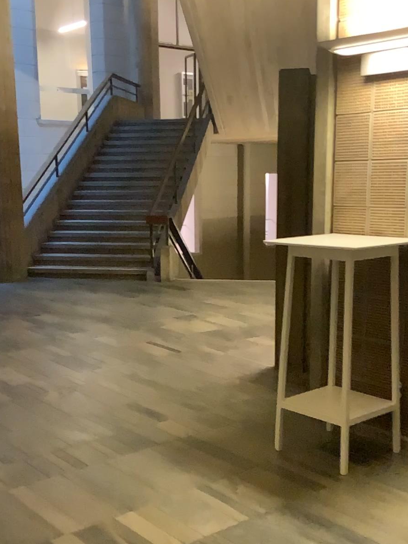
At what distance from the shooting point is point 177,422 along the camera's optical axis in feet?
14.7

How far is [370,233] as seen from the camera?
413cm

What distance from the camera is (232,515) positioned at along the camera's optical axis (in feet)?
10.7

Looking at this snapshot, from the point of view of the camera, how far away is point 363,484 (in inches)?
140

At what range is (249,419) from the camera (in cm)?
454

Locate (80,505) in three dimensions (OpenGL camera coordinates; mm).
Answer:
(-574, -1088, -3353)

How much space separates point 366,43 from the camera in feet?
13.2

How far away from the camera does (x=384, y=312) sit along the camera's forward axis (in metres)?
4.09

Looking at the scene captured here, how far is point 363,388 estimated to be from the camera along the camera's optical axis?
4.28 meters

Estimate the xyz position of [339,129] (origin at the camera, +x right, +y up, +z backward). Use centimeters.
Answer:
(78, 81, -426)

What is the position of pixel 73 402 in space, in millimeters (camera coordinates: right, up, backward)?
(-873, -873, -4869)

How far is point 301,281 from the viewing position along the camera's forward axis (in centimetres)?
449
